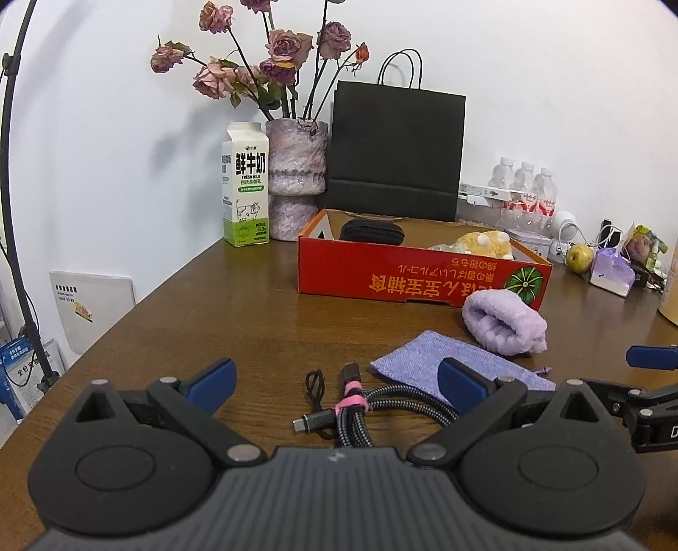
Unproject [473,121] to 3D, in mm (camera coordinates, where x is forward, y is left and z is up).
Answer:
(611, -315, 372)

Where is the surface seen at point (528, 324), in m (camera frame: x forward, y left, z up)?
(0.247, -0.173, -0.038)

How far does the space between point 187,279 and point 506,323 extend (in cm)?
39.5

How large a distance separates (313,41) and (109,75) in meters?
0.579

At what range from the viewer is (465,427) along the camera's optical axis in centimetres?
6.8

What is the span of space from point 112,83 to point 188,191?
431mm

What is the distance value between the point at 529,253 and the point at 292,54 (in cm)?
47.6

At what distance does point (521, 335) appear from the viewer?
9.51 inches

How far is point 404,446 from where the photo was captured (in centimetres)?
17.7

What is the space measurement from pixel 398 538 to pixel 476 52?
0.834m

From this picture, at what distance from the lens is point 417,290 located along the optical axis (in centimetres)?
36.7

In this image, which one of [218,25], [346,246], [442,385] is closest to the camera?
[442,385]

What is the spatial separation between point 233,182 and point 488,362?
0.479m

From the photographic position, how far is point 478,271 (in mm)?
349

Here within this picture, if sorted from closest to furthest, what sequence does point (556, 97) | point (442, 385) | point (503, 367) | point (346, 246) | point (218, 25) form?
1. point (442, 385)
2. point (503, 367)
3. point (346, 246)
4. point (218, 25)
5. point (556, 97)

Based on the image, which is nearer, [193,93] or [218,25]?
[218,25]

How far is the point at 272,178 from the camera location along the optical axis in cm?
56.0

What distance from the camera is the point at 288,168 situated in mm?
547

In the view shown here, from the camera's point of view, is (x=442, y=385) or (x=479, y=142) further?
(x=479, y=142)

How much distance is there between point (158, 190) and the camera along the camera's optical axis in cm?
68.5

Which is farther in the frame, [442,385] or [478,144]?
[478,144]

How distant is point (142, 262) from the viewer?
756 millimetres

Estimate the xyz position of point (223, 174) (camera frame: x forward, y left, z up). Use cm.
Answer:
(54.4, 21.4, 20.4)
